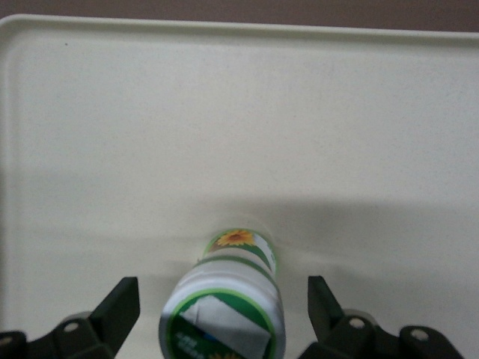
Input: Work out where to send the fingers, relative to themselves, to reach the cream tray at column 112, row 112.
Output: left 8.1 centimetres; up 9.4 centimetres; forward 5.7 centimetres
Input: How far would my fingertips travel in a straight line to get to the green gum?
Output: ~3.8 centimetres
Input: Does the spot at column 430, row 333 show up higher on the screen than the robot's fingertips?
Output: no
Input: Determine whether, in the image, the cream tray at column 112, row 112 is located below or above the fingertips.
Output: above
